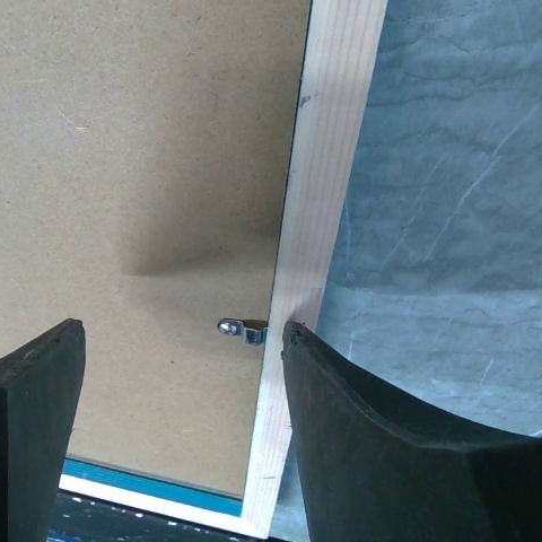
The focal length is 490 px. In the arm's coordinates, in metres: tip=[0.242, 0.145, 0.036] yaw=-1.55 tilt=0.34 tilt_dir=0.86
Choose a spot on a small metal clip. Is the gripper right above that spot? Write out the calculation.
Small metal clip: pixel (250, 328)
Going straight down, the gripper lands at: (203, 280)
Offset right in the picture ≈ 0.018 m
Offset up in the picture ≈ -0.017 m
Picture right, in the arm's axes = (cos(yaw), sin(yaw)) = (cos(-1.55), sin(-1.55)) = (0.021, -1.000)
Picture up, in the arm's axes = (-sin(yaw), cos(yaw)) = (1.000, 0.021)
Move = offset right × picture right + offset up × picture up = 0.018 × (0.021, -1.000) + (-0.017) × (1.000, 0.021) = (-0.017, -0.018) m
New position = tip + move = (0.242, 0.145) + (-0.017, -0.018) = (0.225, 0.127) m
Distance to move = √((-0.017)² + (-0.018)²) = 0.025 m
Lined up (within 0.02 m)? 0.025 ≥ 0.02, so no
